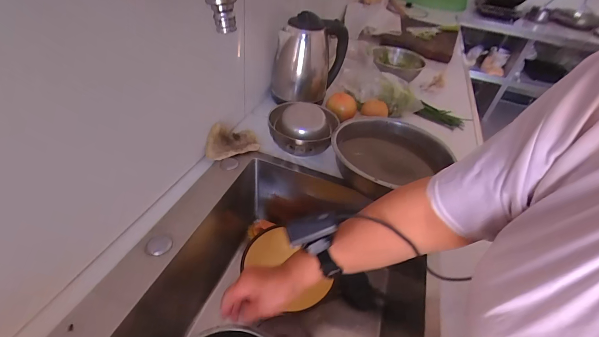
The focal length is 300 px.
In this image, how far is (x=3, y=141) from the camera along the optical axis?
50.2 centimetres

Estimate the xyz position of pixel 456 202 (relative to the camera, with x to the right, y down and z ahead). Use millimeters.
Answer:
(161, 35, 311)

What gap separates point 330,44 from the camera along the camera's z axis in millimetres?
805

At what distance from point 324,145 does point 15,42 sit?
0.506m

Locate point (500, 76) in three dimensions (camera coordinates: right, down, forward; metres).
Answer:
(1.383, -0.636, 2.083)

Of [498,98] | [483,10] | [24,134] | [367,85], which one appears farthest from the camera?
[498,98]

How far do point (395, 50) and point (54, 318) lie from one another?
1057mm

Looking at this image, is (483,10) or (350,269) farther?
(483,10)

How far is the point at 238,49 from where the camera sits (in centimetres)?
78.7

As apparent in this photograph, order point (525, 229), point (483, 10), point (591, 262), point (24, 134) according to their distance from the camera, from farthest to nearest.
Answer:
point (483, 10) > point (24, 134) > point (525, 229) > point (591, 262)

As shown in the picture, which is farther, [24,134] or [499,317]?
[24,134]

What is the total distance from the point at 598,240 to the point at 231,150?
0.549 metres

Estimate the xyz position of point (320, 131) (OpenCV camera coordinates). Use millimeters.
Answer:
(44, -77, 631)

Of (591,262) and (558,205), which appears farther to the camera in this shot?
(558,205)

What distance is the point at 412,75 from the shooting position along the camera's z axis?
947mm

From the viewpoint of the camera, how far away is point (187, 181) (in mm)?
579

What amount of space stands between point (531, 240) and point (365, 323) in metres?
0.637

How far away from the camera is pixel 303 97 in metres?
0.842

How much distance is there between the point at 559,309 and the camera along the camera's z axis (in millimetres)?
191

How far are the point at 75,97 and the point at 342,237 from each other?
0.465 meters

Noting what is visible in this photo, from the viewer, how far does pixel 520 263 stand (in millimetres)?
230

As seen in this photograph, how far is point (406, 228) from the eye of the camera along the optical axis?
378mm

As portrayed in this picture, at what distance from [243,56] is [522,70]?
2141mm
